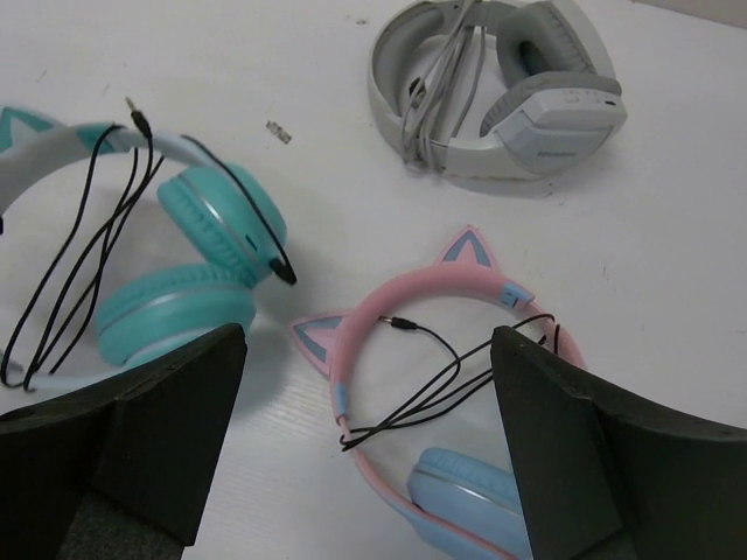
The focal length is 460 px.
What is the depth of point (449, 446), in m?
0.335
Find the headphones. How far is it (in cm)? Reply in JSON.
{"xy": [562, 107], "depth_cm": 34.2}
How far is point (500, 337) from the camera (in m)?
0.140
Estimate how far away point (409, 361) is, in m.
0.355
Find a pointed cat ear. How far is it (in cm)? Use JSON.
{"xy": [315, 335], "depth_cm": 33.5}
